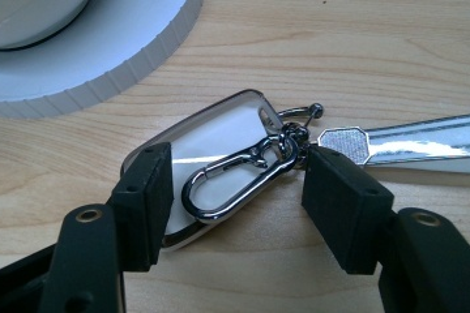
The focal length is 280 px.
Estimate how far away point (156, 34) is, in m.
0.136
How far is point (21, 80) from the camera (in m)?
0.136
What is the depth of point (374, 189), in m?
0.067
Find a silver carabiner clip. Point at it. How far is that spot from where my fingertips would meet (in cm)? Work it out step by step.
Where the fingertips would meet: pixel (238, 172), depth ≈ 11.2 cm
Silver carabiner clip: pixel (248, 155), depth ≈ 10.8 cm
Ahead = object depth - fingertip depth = 10.8 - 11.2 = -0.4 cm
Right of the fingertips ≈ 0.3 cm
Down from the fingertips ≈ -0.7 cm
Distance = √(ahead² + right² + down²) = √((-0.4)² + 0.3² + (-0.7)²) = 0.9 cm
